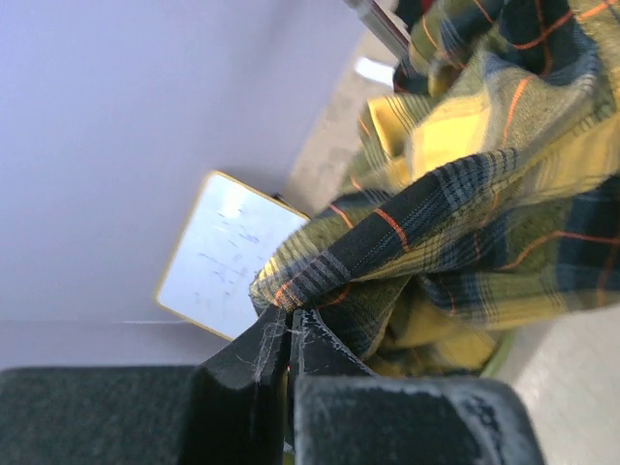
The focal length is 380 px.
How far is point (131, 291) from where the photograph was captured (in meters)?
0.703

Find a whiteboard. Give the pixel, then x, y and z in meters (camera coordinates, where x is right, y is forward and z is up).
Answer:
[227, 257], at (-0.167, 0.717, -0.041)

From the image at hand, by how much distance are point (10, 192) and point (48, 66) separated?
0.177 m

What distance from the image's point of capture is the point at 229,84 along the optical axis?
62.9cm

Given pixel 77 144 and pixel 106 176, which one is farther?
pixel 106 176

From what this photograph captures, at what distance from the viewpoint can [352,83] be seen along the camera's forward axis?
72.7 centimetres

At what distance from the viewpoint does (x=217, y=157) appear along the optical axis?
68.1cm

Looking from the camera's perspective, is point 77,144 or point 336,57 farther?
point 336,57

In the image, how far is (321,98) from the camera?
0.763 meters

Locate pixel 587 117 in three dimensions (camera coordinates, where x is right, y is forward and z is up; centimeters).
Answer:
(10.7, 14.6, 4.6)

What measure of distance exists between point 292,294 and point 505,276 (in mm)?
111

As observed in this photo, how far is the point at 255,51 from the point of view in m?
0.630

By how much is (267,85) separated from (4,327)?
0.579 meters

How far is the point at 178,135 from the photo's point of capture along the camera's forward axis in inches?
24.27

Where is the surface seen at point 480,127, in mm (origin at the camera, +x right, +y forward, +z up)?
(74, 167, 48)

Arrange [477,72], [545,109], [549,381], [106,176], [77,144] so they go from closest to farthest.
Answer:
[545,109]
[477,72]
[549,381]
[77,144]
[106,176]

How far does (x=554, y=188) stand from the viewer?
15.6 cm

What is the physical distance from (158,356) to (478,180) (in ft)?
2.324
